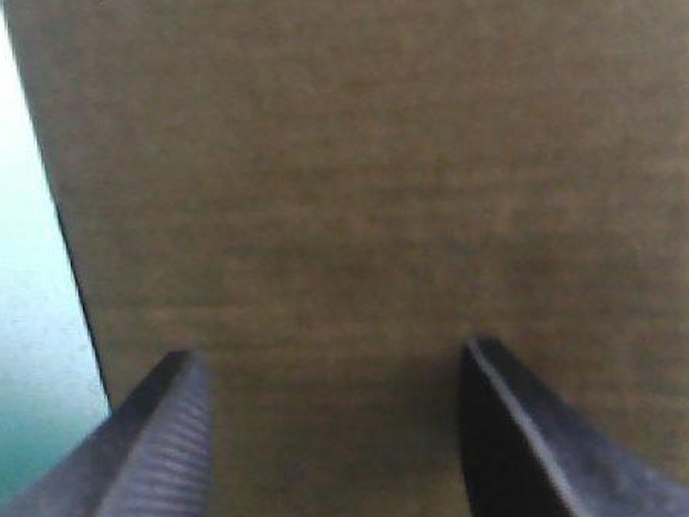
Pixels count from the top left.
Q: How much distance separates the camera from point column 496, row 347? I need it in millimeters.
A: 114 mm.
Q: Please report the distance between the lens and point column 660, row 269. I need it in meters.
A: 0.111 m.
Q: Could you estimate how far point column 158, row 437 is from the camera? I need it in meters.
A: 0.092 m.
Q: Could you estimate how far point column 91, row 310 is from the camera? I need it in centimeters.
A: 12.6 cm.
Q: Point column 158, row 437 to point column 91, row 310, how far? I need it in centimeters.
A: 4.2 cm.
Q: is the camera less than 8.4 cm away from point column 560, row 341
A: No.
